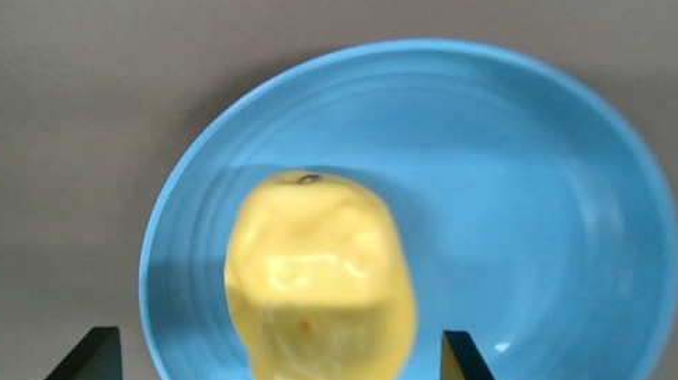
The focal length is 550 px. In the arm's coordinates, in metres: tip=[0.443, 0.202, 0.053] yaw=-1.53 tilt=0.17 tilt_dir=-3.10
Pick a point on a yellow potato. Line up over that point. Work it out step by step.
Yellow potato: pixel (320, 296)
Spot straight below the gripper: (287, 330)
Offset right in the picture: about 0.011 m
Offset up in the picture: about 0.013 m
Picture right, in the arm's axes = (cos(yaw), sin(yaw)) = (cos(-1.53), sin(-1.53)) = (0.041, -0.999)
Picture up, in the arm's axes = (-sin(yaw), cos(yaw)) = (0.999, 0.041)
Move = offset right * picture right + offset up * picture up = 0.011 * (0.041, -0.999) + 0.013 * (0.999, 0.041) = (0.013, -0.010) m
Goal = tip + move = (0.443, 0.202) + (0.013, -0.010) = (0.456, 0.192) m
Distance to move = sqrt(0.013^2 + (-0.010)^2) = 0.016 m
Lined up before the move (within 0.02 m)? 0.016 < 0.02, so yes
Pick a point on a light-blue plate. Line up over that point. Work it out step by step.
Light-blue plate: pixel (525, 195)
Spot straight below the gripper: (287, 330)
Offset right in the picture: about 0.089 m
Offset up in the picture: about 0.026 m
Picture right, in the arm's axes = (cos(yaw), sin(yaw)) = (cos(-1.53), sin(-1.53)) = (0.041, -0.999)
Picture up, in the arm's axes = (-sin(yaw), cos(yaw)) = (0.999, 0.041)
Move = offset right * picture right + offset up * picture up = 0.089 * (0.041, -0.999) + 0.026 * (0.999, 0.041) = (0.030, -0.088) m
Goal = tip + move = (0.443, 0.202) + (0.030, -0.088) = (0.473, 0.114) m
Distance to move = sqrt(0.030^2 + (-0.088)^2) = 0.093 m
Lined up before the move (within 0.02 m)? 0.093 >= 0.02, so no
